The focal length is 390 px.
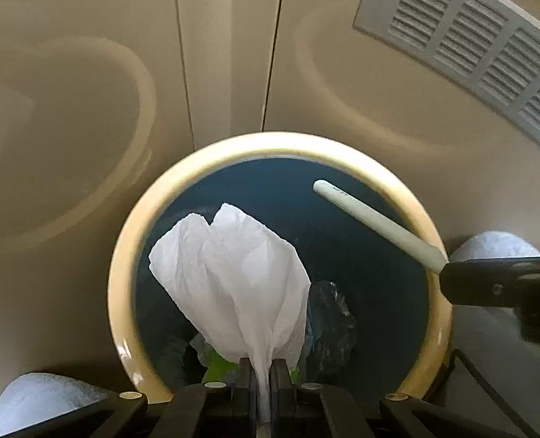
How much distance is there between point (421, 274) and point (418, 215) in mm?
53

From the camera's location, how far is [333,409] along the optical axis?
0.284ft

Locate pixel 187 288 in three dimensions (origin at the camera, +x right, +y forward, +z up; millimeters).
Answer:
(-37, 168, -30)

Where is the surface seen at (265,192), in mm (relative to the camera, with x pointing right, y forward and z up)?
(-4, 395, 27)

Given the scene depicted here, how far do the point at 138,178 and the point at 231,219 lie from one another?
0.17 meters

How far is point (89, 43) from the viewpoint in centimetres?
19.2

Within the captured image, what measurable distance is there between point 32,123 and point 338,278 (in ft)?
1.33

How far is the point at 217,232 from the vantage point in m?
0.18

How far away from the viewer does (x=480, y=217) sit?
1.158 feet

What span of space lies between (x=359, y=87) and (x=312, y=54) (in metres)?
0.05

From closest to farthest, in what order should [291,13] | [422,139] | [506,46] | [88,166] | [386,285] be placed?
[506,46], [88,166], [291,13], [422,139], [386,285]

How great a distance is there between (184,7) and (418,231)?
10.57 inches

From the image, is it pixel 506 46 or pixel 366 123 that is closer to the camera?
pixel 506 46

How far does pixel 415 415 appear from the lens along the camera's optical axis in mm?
81

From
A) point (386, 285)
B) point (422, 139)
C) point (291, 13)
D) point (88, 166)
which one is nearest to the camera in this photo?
point (88, 166)

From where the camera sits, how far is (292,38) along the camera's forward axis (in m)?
0.31

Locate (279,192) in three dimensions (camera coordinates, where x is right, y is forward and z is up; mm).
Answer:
(10, 396, 27)

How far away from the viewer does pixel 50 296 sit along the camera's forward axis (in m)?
0.28

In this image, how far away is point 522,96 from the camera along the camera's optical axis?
0.23 metres

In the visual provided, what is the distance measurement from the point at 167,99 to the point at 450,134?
9.32 inches

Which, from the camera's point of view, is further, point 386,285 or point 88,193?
point 386,285

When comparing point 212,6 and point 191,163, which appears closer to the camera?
point 212,6

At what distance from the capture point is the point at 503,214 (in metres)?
0.33
